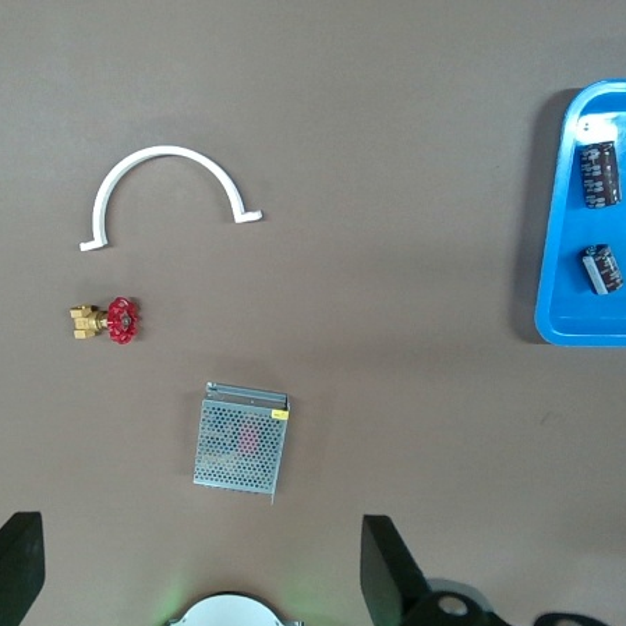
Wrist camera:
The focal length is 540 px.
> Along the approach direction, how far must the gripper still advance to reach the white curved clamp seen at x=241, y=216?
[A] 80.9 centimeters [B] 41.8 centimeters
[B]
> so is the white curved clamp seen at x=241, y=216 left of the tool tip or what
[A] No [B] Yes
[A]
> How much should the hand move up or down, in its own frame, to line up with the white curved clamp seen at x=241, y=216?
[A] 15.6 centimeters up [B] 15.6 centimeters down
[A]
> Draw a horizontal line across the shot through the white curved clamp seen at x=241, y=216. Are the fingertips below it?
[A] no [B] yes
[B]
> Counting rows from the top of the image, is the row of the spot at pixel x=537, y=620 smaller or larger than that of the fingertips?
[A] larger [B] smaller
[A]
